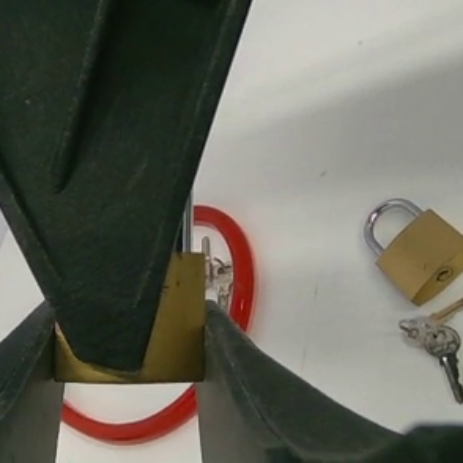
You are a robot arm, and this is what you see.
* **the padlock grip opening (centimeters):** 3.6
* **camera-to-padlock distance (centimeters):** 27.6
